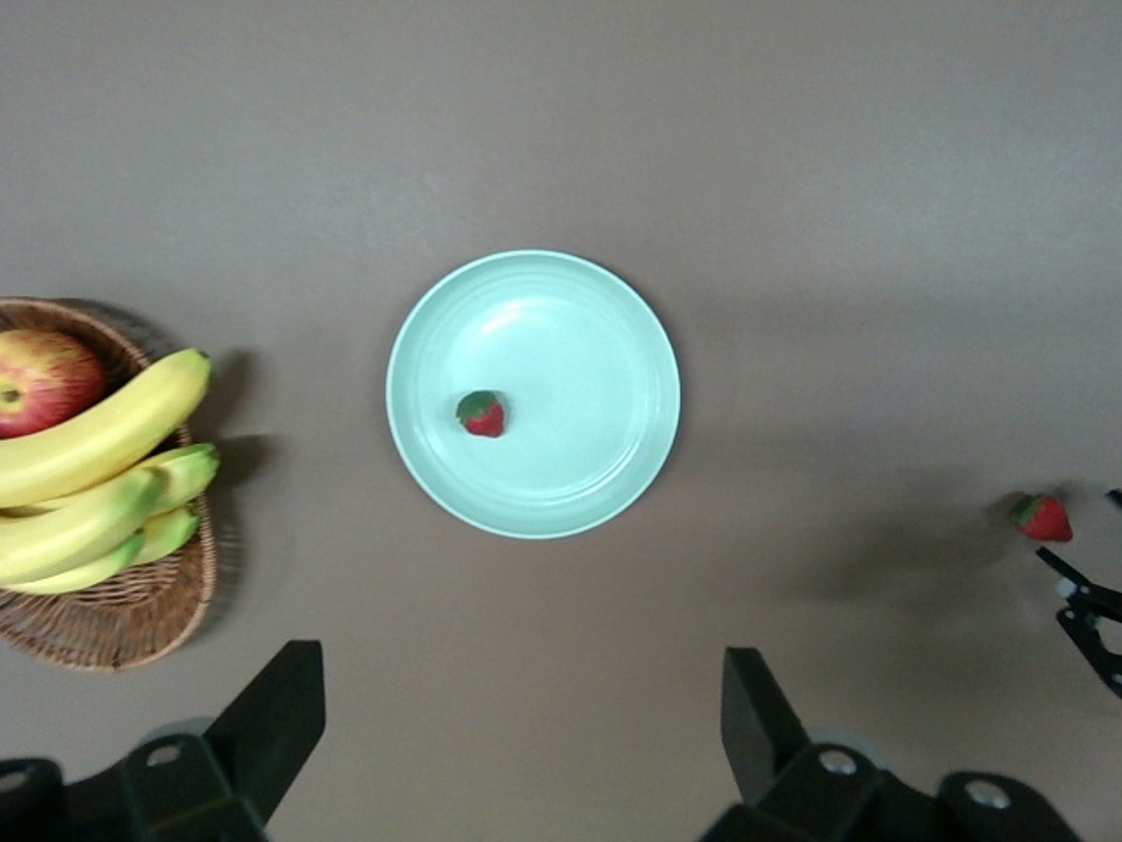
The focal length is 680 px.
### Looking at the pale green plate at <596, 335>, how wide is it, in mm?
About 200 millimeters, judging by the image.

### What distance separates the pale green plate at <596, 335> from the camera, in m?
Around 0.467 meters.

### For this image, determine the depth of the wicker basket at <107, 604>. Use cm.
About 52.6 centimeters.

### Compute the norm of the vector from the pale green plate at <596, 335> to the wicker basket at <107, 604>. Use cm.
Around 43.3 centimeters, point to point.

